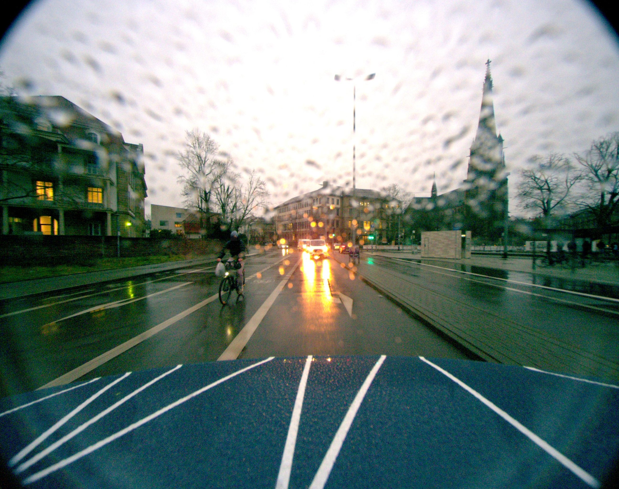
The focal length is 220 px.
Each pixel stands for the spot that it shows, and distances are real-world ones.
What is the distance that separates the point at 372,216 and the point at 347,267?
63.9 metres

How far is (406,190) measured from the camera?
68301mm

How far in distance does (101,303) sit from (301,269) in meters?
9.24

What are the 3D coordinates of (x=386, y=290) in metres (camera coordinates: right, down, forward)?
(2.37, 1.38, 6.81)

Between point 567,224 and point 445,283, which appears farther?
point 567,224

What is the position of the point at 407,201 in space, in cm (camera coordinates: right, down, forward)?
(2828, -1320, 6379)

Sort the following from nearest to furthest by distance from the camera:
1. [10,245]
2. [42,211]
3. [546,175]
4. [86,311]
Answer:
[86,311], [10,245], [42,211], [546,175]

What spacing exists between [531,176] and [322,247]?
5251cm

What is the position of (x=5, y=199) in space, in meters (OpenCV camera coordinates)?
(-35.51, -5.51, 25.27)

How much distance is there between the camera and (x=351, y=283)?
8.81 meters

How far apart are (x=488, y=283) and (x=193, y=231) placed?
69.4m

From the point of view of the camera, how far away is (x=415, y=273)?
11.5 m

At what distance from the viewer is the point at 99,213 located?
3180cm

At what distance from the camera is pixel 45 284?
9198mm

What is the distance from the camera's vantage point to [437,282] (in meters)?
22.1

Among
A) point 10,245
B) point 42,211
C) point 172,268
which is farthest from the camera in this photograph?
point 42,211

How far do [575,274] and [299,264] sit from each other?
1613cm

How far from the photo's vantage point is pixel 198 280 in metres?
10.6

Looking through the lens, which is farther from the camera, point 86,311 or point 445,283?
point 445,283

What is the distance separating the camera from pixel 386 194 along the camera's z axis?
6843cm

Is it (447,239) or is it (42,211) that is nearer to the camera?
(447,239)

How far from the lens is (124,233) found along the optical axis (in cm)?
3343

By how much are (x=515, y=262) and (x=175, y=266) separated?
90.1 feet
